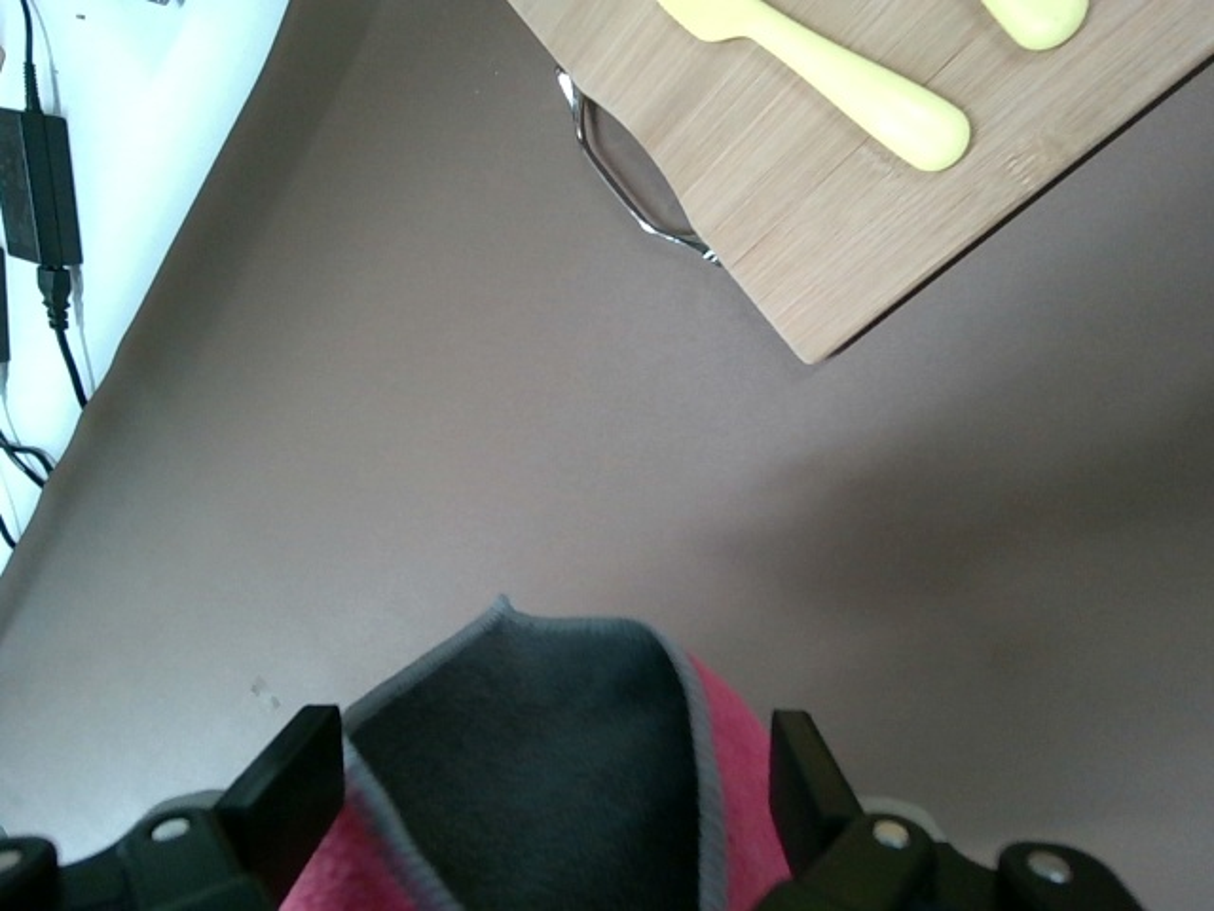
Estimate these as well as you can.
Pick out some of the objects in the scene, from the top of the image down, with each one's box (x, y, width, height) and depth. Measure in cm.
1. wooden cutting board: [510, 0, 704, 363]; 29.0 cm
2. light green utensil: [658, 0, 313, 171]; 25.9 cm
3. black power adapter: [0, 108, 82, 162]; 52.8 cm

